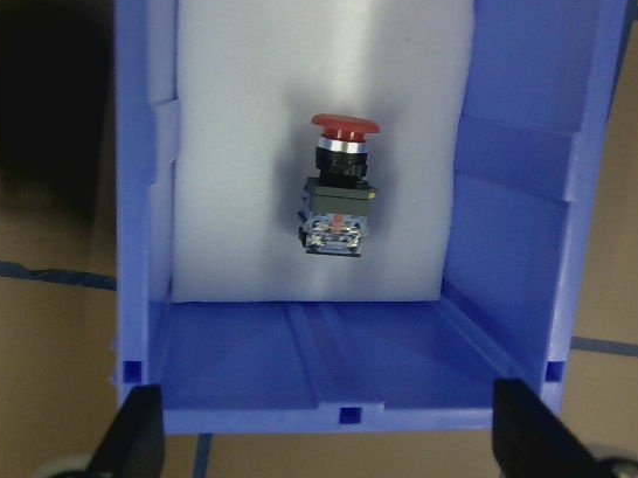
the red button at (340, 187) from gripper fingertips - 0.153 m
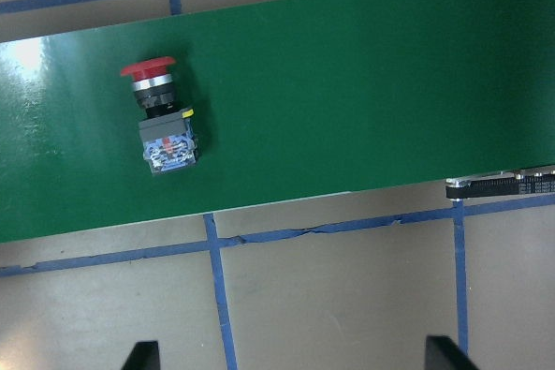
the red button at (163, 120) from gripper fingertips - 0.206 m
